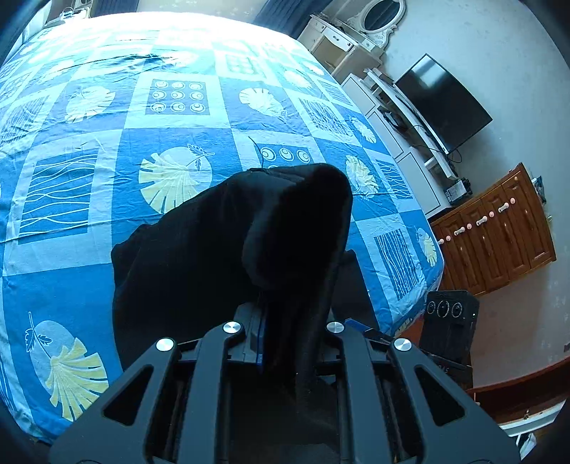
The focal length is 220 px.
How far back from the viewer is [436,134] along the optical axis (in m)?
1.311

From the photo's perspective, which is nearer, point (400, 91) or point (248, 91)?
point (248, 91)

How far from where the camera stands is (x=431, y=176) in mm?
1389

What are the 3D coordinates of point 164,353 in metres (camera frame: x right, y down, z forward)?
(-0.037, 0.038, 0.053)

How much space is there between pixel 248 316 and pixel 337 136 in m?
0.644

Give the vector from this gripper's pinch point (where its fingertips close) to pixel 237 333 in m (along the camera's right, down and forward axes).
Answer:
(-0.016, 0.001, -0.061)

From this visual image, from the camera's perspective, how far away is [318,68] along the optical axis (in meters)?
0.938

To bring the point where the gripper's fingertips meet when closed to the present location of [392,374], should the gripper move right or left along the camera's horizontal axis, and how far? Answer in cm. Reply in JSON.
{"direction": "right", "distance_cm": 3.5}

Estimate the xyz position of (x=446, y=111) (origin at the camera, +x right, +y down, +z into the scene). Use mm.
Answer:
(1280, -939, 1187)

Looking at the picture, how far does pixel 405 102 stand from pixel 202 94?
1.881 meters

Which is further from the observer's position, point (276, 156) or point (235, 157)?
point (276, 156)

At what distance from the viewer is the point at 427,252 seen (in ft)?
1.967

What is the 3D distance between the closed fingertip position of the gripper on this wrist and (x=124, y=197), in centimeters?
27.2

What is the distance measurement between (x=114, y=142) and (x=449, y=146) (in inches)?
74.79

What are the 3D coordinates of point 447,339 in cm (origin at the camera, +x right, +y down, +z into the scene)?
(17.2, 11.5, 16.2)

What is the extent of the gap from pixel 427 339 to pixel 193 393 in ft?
0.884

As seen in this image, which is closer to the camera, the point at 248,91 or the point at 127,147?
the point at 127,147

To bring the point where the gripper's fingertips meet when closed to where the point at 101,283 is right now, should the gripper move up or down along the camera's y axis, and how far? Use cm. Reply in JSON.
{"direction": "down", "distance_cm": 3.0}

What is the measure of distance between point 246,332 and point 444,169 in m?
1.699

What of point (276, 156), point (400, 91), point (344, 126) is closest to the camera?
point (276, 156)

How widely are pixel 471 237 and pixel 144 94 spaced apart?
1.755 meters

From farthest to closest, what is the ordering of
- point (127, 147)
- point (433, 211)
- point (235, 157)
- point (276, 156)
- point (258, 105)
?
point (433, 211) → point (258, 105) → point (276, 156) → point (235, 157) → point (127, 147)

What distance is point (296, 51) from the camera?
3.136 feet

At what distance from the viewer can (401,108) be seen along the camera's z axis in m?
1.409

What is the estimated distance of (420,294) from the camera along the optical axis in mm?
487

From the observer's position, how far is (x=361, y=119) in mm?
810

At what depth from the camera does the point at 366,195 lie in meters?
0.536
